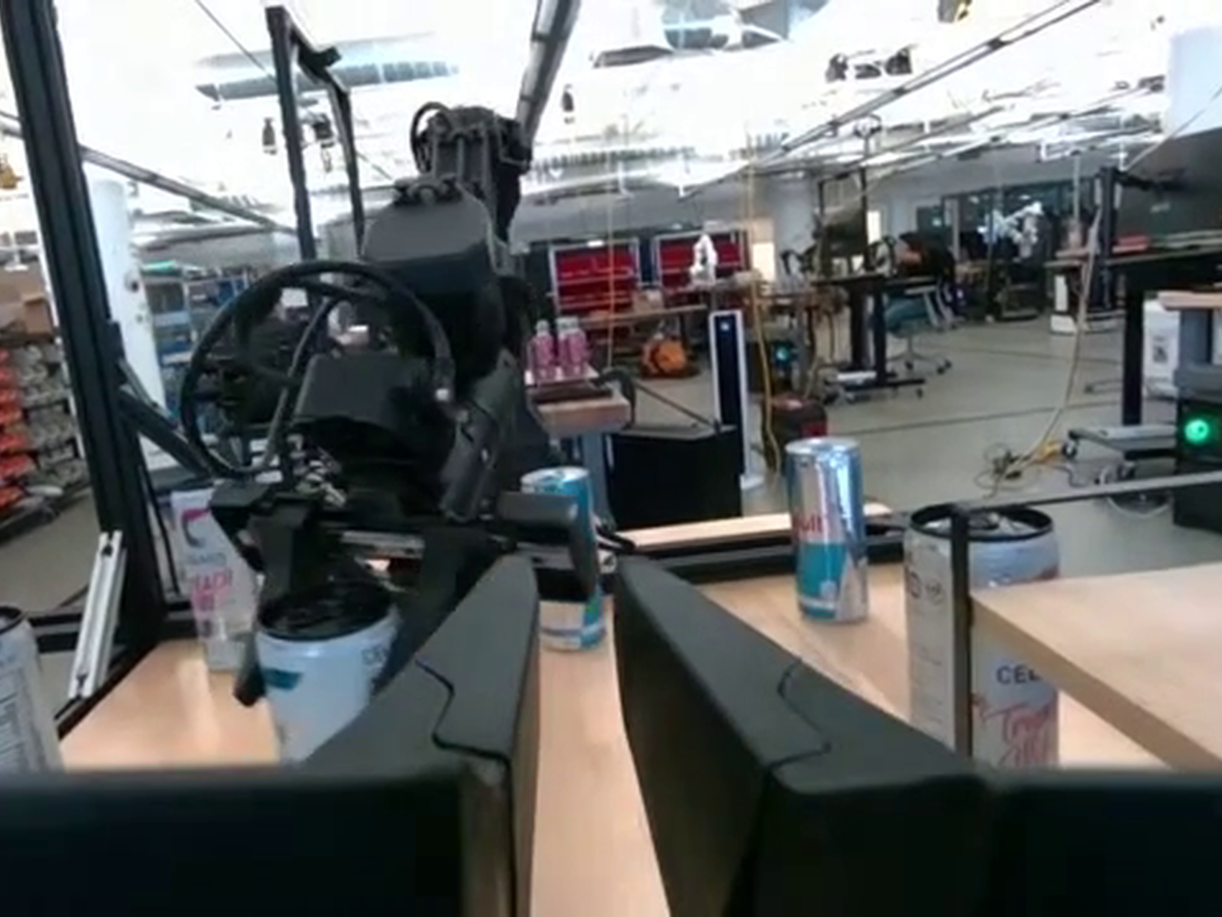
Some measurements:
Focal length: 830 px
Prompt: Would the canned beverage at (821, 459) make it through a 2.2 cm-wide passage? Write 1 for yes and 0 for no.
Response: 0

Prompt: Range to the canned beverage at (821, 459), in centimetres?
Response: Its depth is about 60.6 cm.

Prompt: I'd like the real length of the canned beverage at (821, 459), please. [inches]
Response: 5.4 in, roughly.

